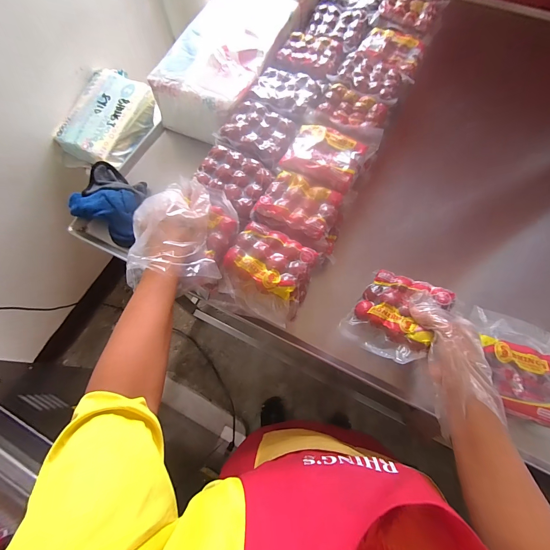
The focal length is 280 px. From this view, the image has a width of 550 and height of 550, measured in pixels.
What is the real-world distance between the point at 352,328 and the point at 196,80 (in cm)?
52.6

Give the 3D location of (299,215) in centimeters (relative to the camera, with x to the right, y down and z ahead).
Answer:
(3.7, -9.1, 43.6)

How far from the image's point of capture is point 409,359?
38.5 cm

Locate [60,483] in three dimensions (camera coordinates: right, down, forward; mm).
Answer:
(-159, 154, 210)

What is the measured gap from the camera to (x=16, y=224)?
0.92 metres

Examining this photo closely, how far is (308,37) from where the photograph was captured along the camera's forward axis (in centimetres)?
59.0

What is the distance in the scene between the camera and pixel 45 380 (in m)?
0.70

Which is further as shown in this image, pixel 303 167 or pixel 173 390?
pixel 173 390

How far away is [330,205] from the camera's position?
0.45 meters

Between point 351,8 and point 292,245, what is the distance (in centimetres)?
60.5

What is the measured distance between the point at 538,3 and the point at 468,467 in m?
1.26

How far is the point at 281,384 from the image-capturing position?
3.967 feet

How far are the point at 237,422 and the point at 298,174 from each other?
94.6 centimetres

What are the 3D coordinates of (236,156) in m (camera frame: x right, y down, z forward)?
(-0.066, -0.204, 0.488)

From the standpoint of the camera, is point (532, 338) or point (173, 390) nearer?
point (532, 338)

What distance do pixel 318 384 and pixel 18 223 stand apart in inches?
47.56

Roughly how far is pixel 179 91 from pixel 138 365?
1.625ft

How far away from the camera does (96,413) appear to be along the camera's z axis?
0.836 feet

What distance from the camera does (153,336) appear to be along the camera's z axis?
12.72 inches

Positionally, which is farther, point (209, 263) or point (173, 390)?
point (173, 390)

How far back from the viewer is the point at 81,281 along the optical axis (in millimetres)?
1182

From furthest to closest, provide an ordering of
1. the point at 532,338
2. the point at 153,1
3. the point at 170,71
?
the point at 153,1 → the point at 170,71 → the point at 532,338

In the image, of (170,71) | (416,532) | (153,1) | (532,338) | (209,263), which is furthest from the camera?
(153,1)
